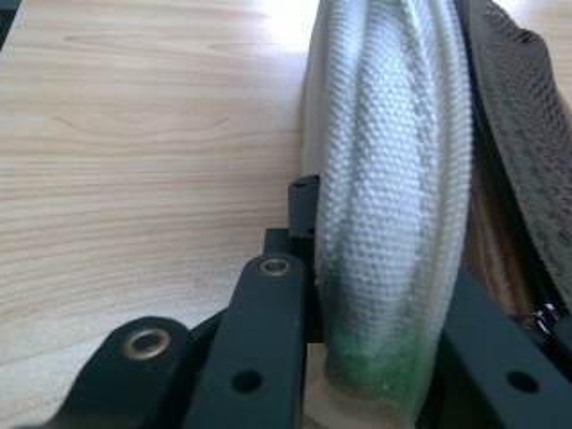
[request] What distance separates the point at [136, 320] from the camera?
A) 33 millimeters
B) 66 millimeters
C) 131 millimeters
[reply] B)
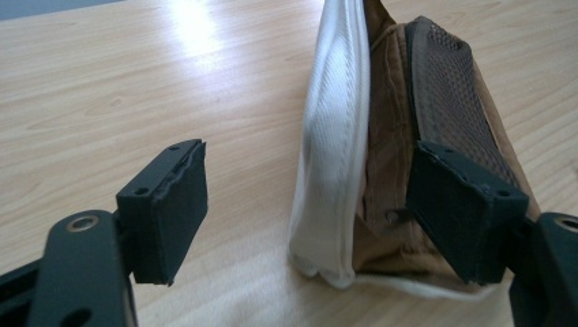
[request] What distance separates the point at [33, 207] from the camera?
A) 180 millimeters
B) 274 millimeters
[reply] A)
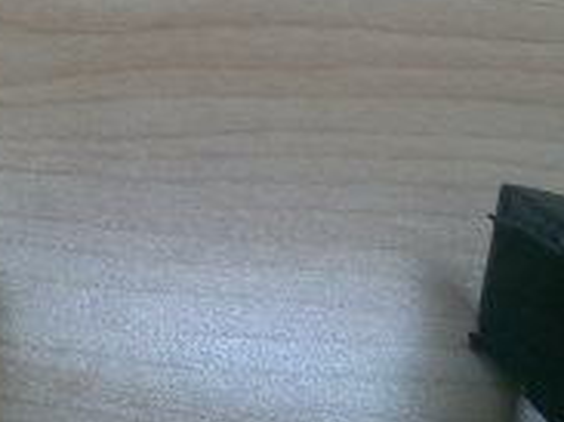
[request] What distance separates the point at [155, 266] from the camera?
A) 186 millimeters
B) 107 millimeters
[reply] B)
